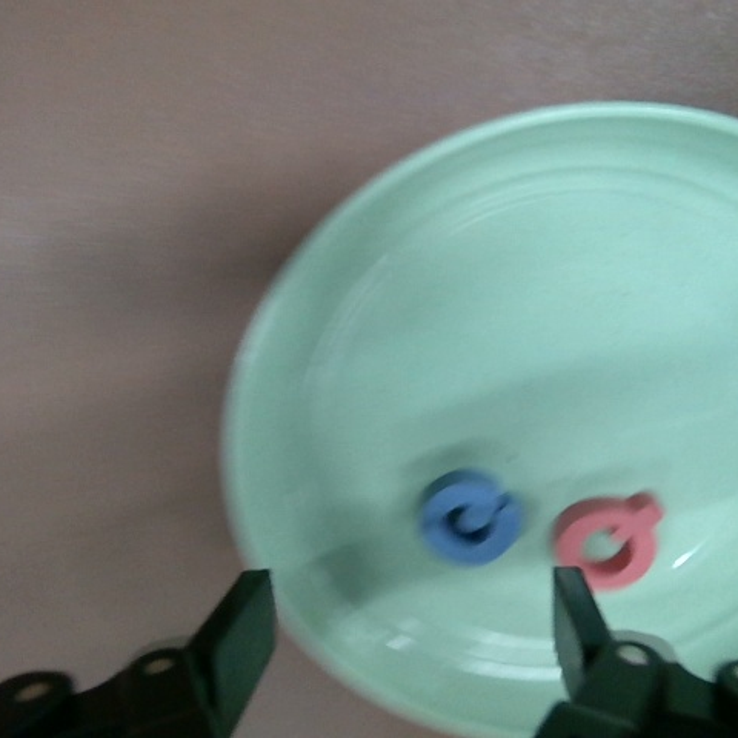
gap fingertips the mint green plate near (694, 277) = 11.7cm.
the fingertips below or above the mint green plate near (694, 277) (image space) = Below.
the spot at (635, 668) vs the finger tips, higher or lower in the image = Lower.
